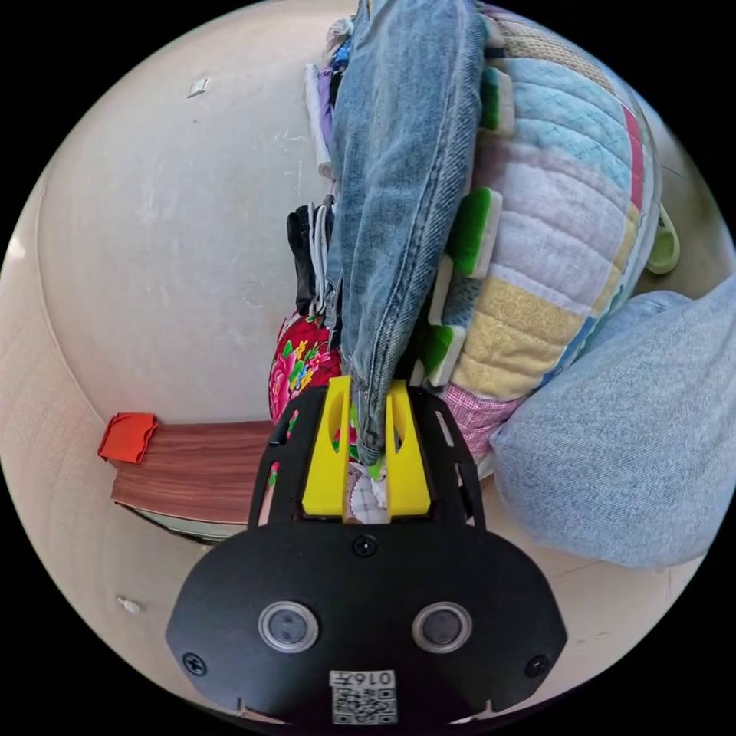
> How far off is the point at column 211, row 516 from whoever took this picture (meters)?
About 1.027 m.
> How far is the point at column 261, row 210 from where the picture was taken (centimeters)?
Looks like 84.1 cm.
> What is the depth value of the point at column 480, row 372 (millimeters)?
I'd say 166 mm.
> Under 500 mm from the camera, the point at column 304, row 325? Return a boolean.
False
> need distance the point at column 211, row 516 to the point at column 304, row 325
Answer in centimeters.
~139.6 cm
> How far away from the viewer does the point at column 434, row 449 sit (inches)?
Looks like 3.1 in.
